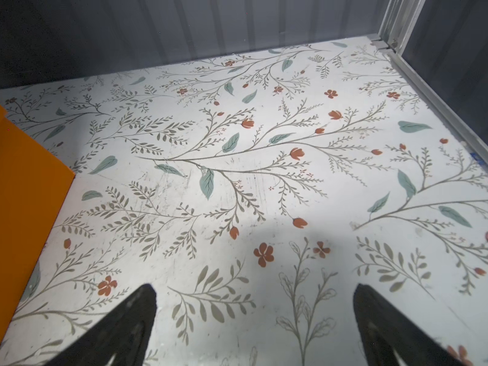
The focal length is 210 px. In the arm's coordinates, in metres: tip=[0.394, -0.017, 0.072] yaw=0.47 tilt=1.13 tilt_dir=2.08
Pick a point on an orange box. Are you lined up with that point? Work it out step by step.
Orange box: at (14, 196)
Spot straight below the gripper: (264, 316)
Offset right in the image ≈ -0.203 m
Offset up in the image ≈ 0.073 m
Image right, in the arm's axes = (cos(yaw), sin(yaw)) = (cos(0.47), sin(0.47)) = (0.892, 0.453)
Image up, in the arm's axes = (-sin(yaw), cos(yaw)) = (-0.453, 0.892)
Move = offset right · image right + offset up · image up = -0.203 · (0.892, 0.453) + 0.073 · (-0.453, 0.892) = (-0.214, -0.027) m
Target = tip + move = (0.394, -0.017) + (-0.214, -0.027) = (0.180, -0.044) m
Distance to move = √((-0.214)² + (-0.027)²) = 0.216 m
Lined up (within 0.02 m)? 0.216 ≥ 0.02, so no
